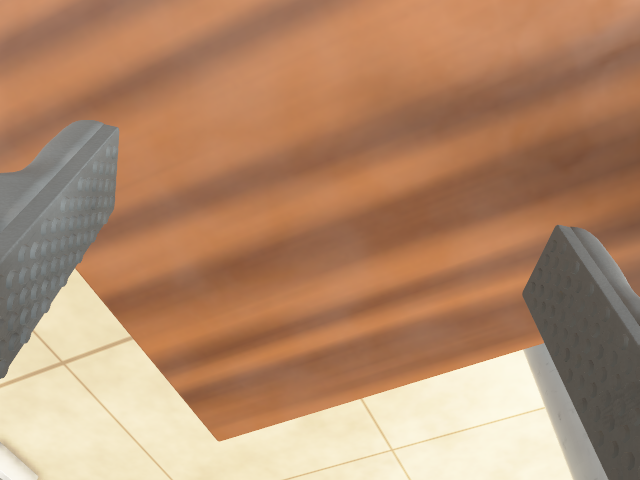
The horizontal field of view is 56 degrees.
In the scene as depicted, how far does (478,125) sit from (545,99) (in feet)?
0.096

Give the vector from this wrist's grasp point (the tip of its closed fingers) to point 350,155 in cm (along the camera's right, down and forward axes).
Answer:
(1.0, -3.2, 12.4)

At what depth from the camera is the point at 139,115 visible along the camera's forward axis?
262 millimetres

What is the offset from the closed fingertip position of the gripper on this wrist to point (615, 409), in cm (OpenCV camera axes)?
(5.0, 3.6, -3.7)

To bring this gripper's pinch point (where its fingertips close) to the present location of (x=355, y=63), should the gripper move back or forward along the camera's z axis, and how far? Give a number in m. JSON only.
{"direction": "forward", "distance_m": 0.102}

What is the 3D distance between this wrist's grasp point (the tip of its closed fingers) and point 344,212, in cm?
14.1

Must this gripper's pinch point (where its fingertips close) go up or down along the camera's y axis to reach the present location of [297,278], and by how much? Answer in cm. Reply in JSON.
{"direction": "down", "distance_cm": 2.5}

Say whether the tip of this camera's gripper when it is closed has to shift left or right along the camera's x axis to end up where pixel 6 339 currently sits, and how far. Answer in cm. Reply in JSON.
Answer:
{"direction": "left", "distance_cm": 5.3}

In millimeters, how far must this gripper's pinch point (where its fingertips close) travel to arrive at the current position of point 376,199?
139

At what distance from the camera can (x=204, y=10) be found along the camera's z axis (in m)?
0.238

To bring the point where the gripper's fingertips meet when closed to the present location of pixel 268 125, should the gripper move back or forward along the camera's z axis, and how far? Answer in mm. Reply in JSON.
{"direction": "forward", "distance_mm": 117}

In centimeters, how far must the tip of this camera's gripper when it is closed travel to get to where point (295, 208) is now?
14.1

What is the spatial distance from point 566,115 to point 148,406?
142.6cm

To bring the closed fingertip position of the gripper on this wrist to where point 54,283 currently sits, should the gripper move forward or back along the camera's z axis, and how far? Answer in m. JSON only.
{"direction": "back", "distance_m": 0.035}

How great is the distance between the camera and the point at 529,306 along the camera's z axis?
15.0 cm

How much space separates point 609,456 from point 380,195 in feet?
0.604

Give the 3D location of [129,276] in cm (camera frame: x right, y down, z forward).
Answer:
(-9.8, 1.9, 30.9)

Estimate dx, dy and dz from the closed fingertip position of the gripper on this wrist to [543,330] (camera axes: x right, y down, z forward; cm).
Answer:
(4.9, 2.7, -0.5)

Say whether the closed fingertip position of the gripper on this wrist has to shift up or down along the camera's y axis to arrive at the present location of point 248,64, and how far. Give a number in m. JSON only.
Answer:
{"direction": "up", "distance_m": 0.067}

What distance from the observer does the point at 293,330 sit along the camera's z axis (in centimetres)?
32.7
